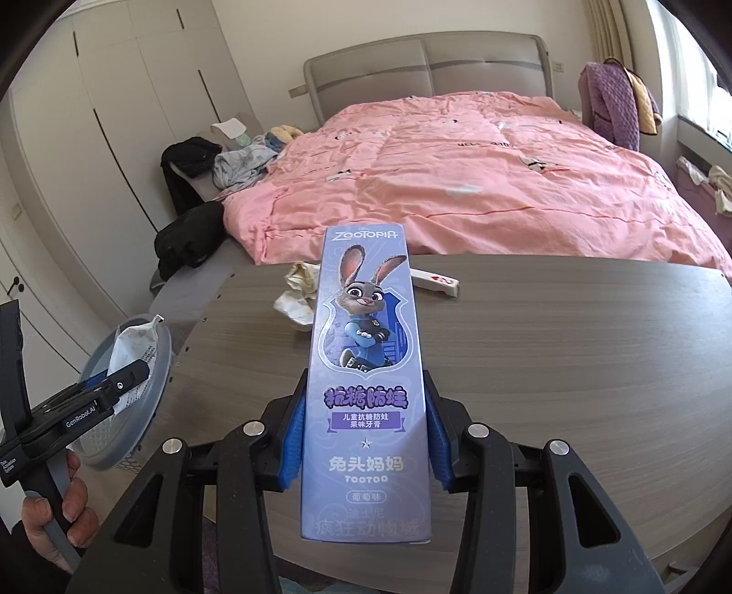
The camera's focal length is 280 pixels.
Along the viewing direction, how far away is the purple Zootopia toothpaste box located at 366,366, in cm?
10.4cm, roughly.

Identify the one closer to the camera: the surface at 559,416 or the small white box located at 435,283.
The surface at 559,416 is nearer.

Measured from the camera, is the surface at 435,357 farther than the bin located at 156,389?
No

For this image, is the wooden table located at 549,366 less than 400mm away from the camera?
Yes

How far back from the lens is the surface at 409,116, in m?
I'd estimate 1.338m.

